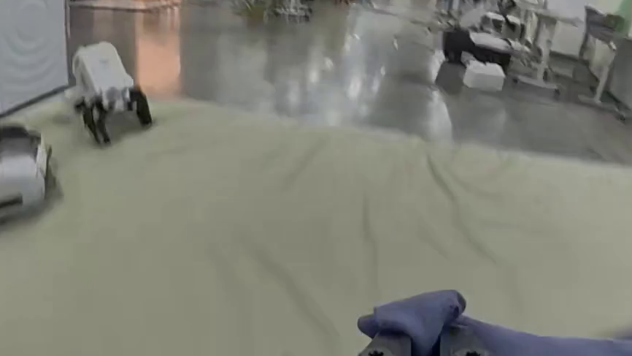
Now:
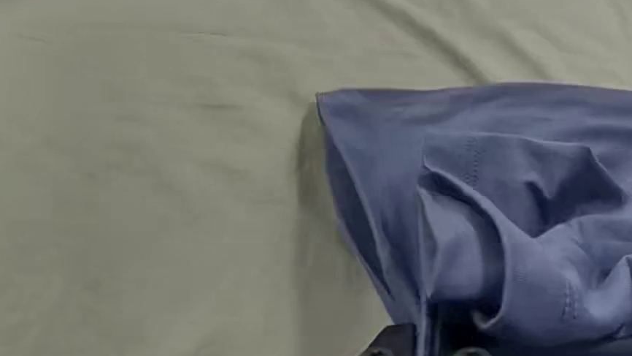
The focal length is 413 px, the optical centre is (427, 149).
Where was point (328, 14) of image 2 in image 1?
out of view
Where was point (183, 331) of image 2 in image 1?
out of view
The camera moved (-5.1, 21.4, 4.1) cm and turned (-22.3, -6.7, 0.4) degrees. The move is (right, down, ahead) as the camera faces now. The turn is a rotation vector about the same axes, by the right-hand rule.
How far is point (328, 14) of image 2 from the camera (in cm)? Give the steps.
Same point in image 1: out of view, so can't triangulate
Estimated depth ≈ 33.3 cm
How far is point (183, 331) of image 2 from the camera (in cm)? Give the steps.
Same point in image 1: out of view, so can't triangulate
Estimated depth ≈ 15.1 cm
